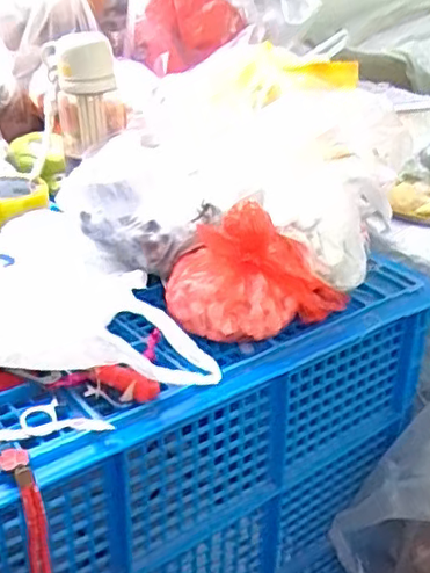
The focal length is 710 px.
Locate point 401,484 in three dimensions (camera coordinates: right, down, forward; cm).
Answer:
(19.1, 20.2, 73.6)

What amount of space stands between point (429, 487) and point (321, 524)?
0.479 ft

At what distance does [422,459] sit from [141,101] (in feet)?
2.226

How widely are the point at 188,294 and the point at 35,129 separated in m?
0.534

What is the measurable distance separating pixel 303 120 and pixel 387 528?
0.438 metres

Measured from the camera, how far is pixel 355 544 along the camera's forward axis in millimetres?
797

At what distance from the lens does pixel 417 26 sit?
5.487ft

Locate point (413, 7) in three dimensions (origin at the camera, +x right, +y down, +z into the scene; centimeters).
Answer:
(48.5, -68.1, 169.1)

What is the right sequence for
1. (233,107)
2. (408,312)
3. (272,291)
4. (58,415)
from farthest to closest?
(233,107), (408,312), (272,291), (58,415)

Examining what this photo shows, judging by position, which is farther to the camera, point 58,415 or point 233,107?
point 233,107

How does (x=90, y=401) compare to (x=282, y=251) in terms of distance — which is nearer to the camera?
(x=90, y=401)

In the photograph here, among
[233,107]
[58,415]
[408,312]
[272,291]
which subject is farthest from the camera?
[233,107]

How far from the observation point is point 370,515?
0.761 metres

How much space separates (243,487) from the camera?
681 millimetres

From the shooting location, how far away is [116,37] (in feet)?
4.081

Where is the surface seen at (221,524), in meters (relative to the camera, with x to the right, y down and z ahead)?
(0.007, 0.224, 0.682)

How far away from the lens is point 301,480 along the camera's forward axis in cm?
74.5

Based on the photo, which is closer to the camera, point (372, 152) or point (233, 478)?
point (233, 478)

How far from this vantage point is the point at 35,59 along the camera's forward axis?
1071 mm

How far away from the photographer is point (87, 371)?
1.929 feet

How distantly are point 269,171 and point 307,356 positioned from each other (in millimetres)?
205

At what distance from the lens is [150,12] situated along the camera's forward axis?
45.42 inches

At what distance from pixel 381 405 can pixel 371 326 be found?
12.2 cm
